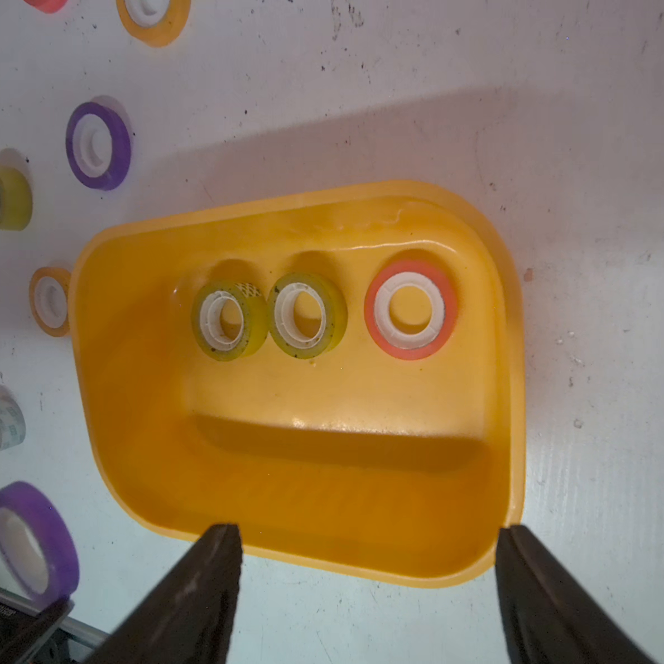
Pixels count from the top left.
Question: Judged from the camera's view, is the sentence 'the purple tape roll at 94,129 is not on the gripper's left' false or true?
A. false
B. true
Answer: A

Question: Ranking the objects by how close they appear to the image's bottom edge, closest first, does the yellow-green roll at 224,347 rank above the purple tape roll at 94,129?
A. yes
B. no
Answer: A

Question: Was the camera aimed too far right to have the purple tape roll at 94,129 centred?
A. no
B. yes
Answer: B

